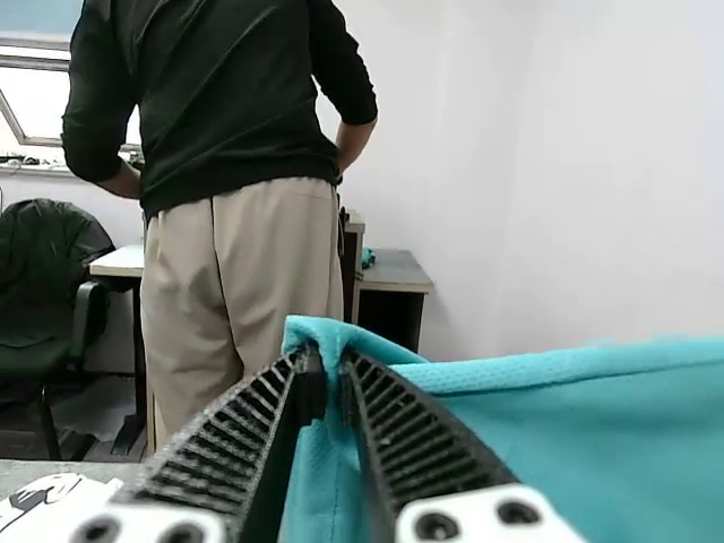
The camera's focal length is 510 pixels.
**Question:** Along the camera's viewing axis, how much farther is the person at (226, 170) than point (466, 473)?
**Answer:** 74 cm

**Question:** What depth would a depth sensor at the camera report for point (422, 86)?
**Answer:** 186 cm

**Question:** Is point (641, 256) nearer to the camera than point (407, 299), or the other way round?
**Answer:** point (641, 256)

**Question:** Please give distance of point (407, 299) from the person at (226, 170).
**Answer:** 111 cm

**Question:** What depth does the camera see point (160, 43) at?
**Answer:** 79 cm

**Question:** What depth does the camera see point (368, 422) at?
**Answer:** 10 cm

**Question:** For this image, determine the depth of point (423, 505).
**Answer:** 7 cm

